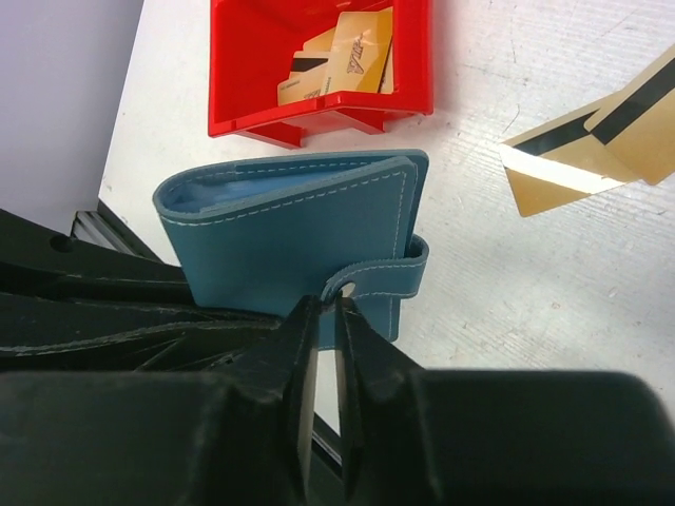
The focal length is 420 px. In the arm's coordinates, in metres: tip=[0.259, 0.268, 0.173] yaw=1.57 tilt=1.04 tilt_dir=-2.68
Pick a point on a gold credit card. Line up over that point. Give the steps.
Gold credit card: pixel (634, 125)
Spot straight below the gripper: (481, 282)
Gap right in the picture ≈ 0.089 m
Gap up in the picture ≈ 0.093 m
Picture right, in the arm's axes = (cos(yaw), sin(yaw)) = (cos(1.57), sin(1.57)) = (0.001, 1.000)
Picture up, in the arm's axes = (-sin(yaw), cos(yaw)) = (-1.000, 0.001)
Move = gap right × picture right + gap up × picture up = 0.089 × (0.001, 1.000) + 0.093 × (-1.000, 0.001) = (-0.093, 0.089) m
Target = tip + move = (0.259, 0.268) + (-0.093, 0.089) = (0.166, 0.357) m
Distance to move = √((-0.093)² + 0.089²) = 0.129 m
Already lined up (within 0.02 m)? 0.129 ≥ 0.02, so no
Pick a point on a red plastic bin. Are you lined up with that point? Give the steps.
Red plastic bin: pixel (256, 34)
Spot straight below the gripper: (481, 282)
Gap right in the picture ≈ -0.180 m
Gap up in the picture ≈ 0.214 m
Picture right, in the arm's axes = (cos(yaw), sin(yaw)) = (cos(1.57), sin(1.57)) = (0.001, 1.000)
Picture up, in the arm's axes = (-sin(yaw), cos(yaw)) = (-1.000, 0.001)
Move = gap right × picture right + gap up × picture up = -0.180 × (0.001, 1.000) + 0.214 × (-1.000, 0.001) = (-0.214, -0.180) m
Target = tip + move = (0.259, 0.268) + (-0.214, -0.180) = (0.045, 0.088) m
Distance to move = √((-0.214)² + (-0.180)²) = 0.280 m
Lined up (within 0.02 m)? 0.280 ≥ 0.02, so no
